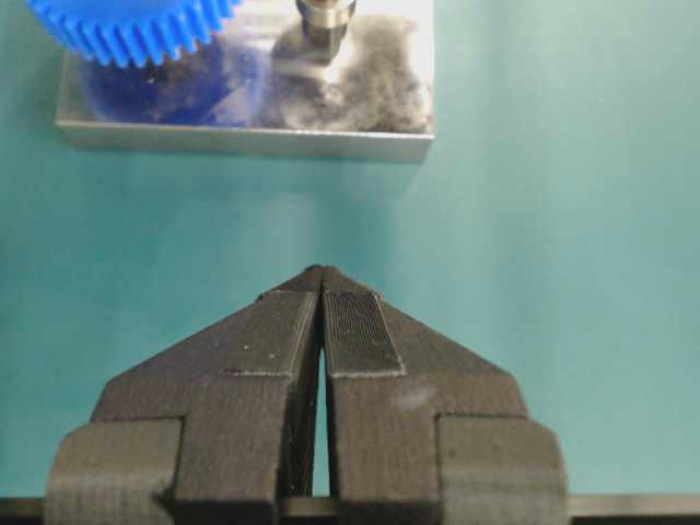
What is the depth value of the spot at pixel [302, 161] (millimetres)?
265 millimetres
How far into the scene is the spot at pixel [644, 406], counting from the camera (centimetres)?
24.4 centimetres
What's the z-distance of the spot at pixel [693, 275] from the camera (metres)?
0.257 metres
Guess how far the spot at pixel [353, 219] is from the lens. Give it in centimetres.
25.9 centimetres
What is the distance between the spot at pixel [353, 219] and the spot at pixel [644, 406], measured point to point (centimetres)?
12.3 centimetres
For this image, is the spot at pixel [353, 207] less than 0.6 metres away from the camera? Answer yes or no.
Yes
